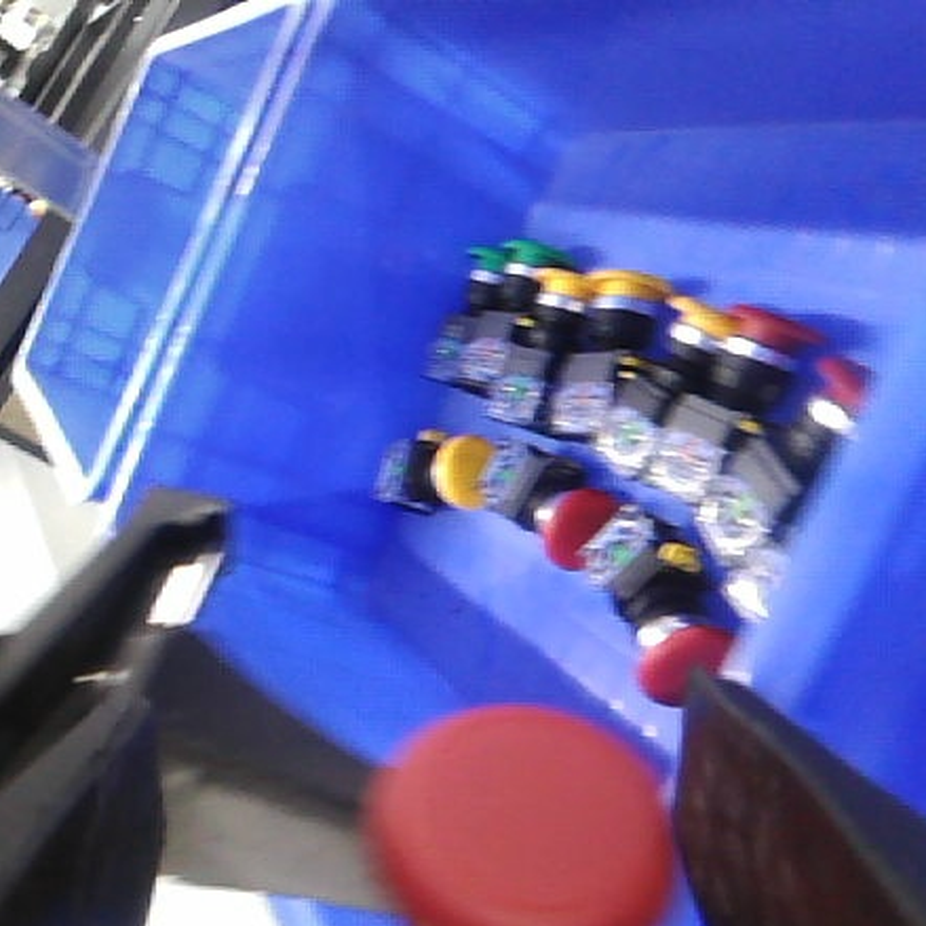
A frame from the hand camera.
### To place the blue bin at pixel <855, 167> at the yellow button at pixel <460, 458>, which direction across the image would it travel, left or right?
left

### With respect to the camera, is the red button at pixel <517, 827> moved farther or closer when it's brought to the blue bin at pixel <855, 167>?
farther

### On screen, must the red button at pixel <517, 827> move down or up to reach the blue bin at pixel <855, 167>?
up

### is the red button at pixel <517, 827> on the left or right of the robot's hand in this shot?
right

